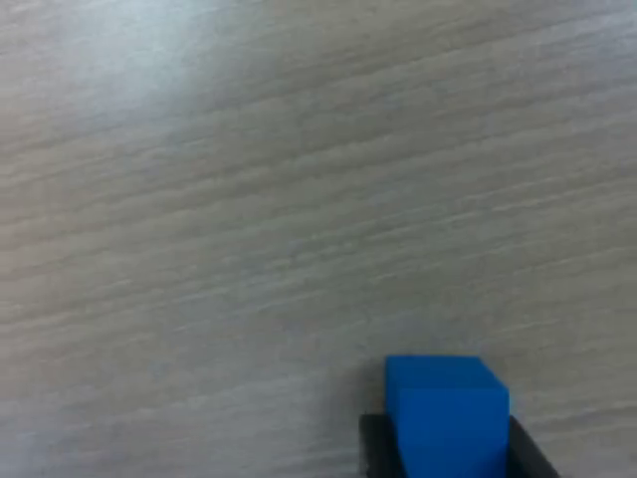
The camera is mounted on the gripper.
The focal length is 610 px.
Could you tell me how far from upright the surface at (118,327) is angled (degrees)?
~90°
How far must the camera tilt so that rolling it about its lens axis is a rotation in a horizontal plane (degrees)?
~10°
